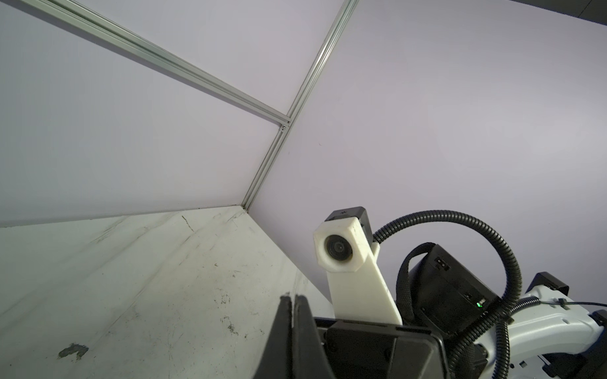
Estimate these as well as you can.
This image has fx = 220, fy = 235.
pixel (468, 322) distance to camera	196 millimetres
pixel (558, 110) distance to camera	563 millimetres
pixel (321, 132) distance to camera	834 millimetres
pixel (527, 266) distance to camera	601 millimetres
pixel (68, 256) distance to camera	416 millimetres
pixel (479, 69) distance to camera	626 millimetres
